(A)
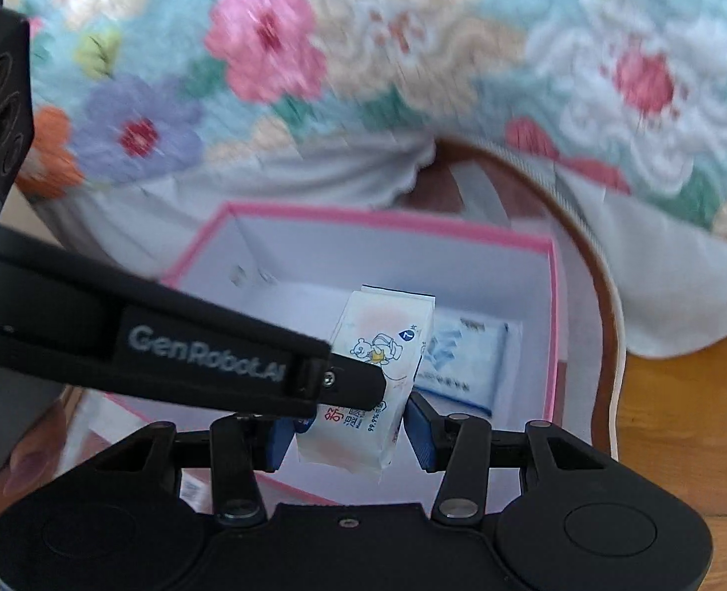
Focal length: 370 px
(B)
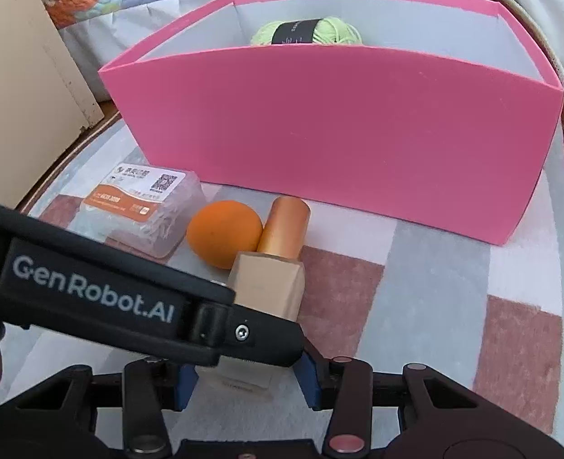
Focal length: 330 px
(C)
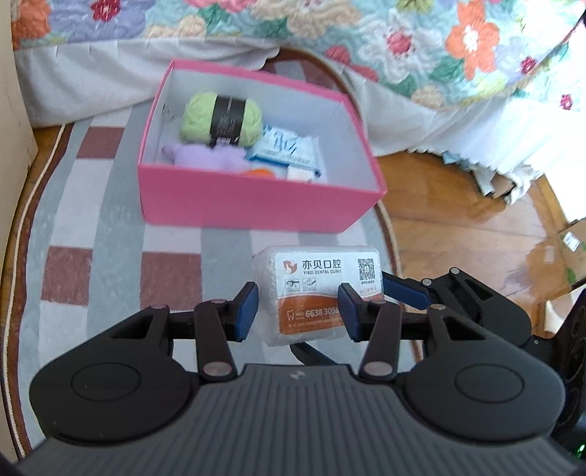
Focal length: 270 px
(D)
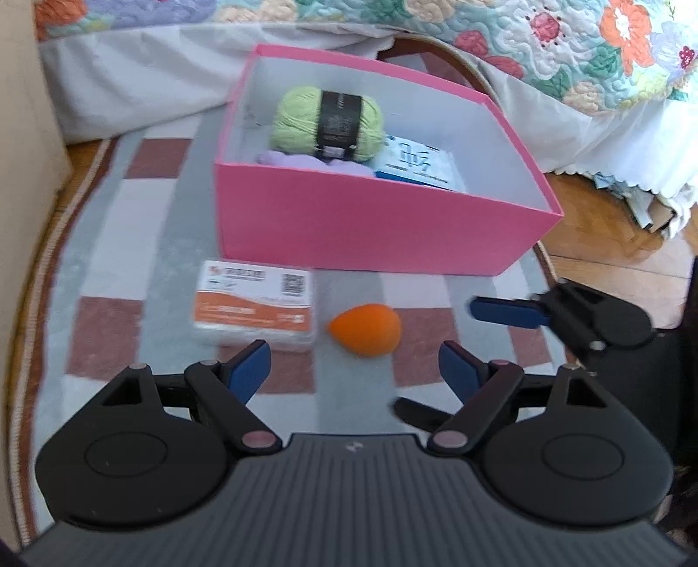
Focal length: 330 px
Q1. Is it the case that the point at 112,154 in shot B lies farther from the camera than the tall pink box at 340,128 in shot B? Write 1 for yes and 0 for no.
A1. 1

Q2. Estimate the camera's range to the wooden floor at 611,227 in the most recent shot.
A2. The depth is 532 millimeters.

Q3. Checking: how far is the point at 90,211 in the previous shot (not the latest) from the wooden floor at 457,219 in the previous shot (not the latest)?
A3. I get 747 millimeters.

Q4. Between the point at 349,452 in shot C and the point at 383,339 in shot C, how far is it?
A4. Just about 41 millimeters.

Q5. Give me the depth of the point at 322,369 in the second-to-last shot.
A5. Depth: 60 millimeters.

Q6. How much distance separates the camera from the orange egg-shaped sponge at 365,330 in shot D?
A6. Around 235 millimeters.

